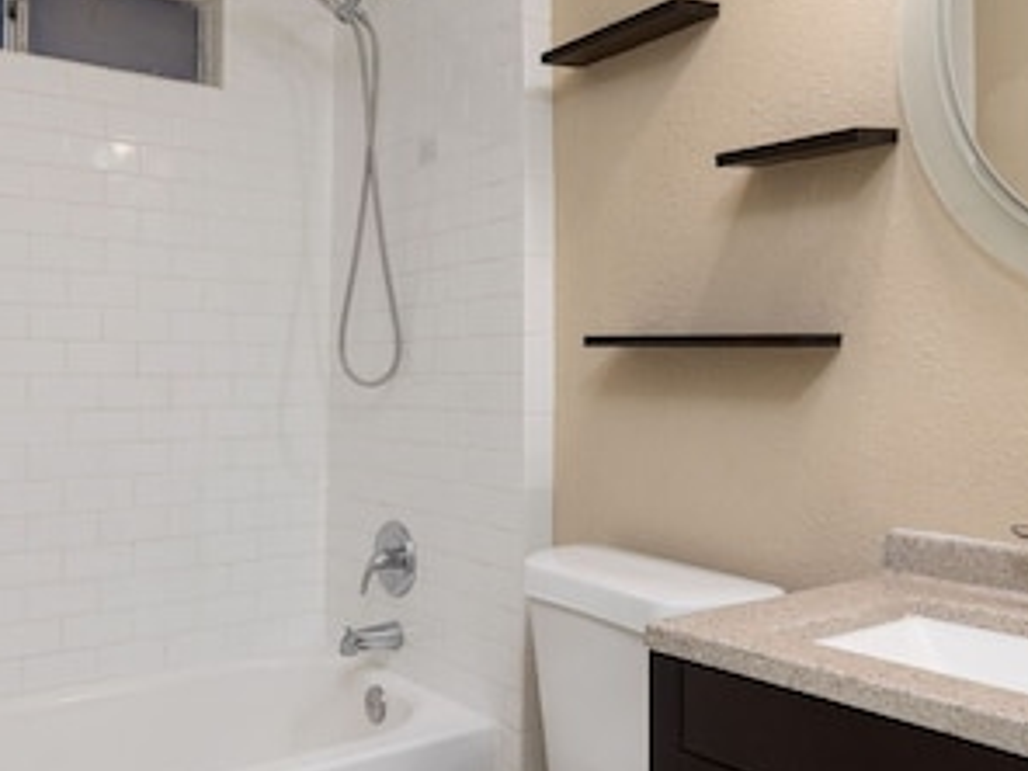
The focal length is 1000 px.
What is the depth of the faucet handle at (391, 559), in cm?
237.3
